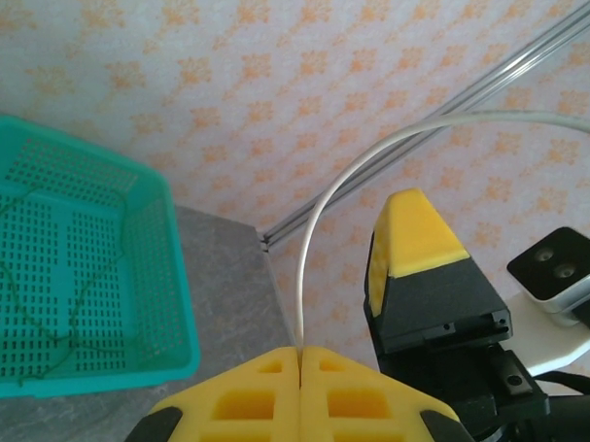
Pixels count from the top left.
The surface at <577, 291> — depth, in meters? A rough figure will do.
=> 0.18 m.
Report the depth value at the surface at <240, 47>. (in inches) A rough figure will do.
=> 22 in.
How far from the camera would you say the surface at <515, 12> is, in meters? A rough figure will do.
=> 0.66 m.
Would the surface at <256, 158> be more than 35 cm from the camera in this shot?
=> Yes.
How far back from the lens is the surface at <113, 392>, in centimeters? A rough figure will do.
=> 51 cm.
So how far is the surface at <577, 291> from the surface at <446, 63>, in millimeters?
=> 646 mm.
